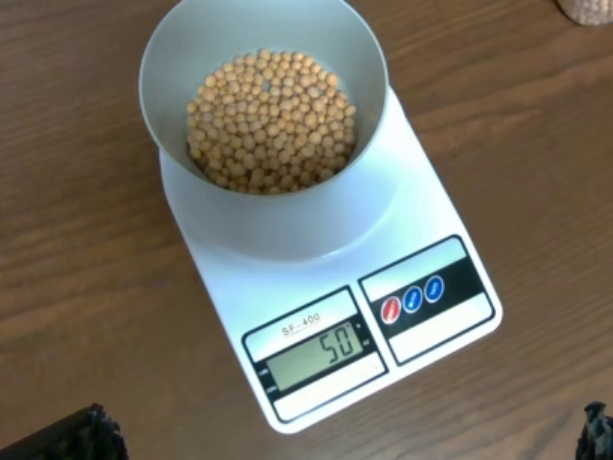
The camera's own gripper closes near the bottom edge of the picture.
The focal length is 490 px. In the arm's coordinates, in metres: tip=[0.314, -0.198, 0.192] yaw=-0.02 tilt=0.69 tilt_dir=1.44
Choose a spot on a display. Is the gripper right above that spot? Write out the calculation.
Display: at (329, 348)
Spot straight below the gripper: (321, 405)
Offset right in the image: about 0.004 m
Offset up in the image: about 0.032 m
Image right, in the arm's axes = (cos(yaw), sin(yaw)) = (cos(-0.02), sin(-0.02)) = (1.000, -0.020)
Image up, in the arm's axes = (-sin(yaw), cos(yaw)) = (0.020, 1.000)
Move = offset right * image right + offset up * image up = 0.004 * (1.000, -0.020) + 0.032 * (0.020, 1.000) = (0.005, 0.032) m
New position = tip + move = (0.314, -0.198) + (0.005, 0.032) = (0.319, -0.166) m
Distance to move = sqrt(0.005^2 + 0.032^2) = 0.032 m
Lined up (within 0.02 m)? 0.032 >= 0.02, so no
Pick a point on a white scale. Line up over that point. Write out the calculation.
White scale: at (343, 317)
Spot straight below the gripper: (321, 405)
Offset right in the image: about 0.012 m
Offset up in the image: about 0.048 m
Image right, in the arm's axes = (cos(yaw), sin(yaw)) = (cos(-0.02), sin(-0.02)) = (1.000, -0.020)
Image up, in the arm's axes = (-sin(yaw), cos(yaw)) = (0.020, 1.000)
Move = offset right * image right + offset up * image up = 0.012 * (1.000, -0.020) + 0.048 * (0.020, 1.000) = (0.013, 0.048) m
New position = tip + move = (0.314, -0.198) + (0.013, 0.048) = (0.327, -0.150) m
Distance to move = sqrt(0.013^2 + 0.048^2) = 0.050 m
Already lined up (within 0.02 m)? 0.050 >= 0.02, so no
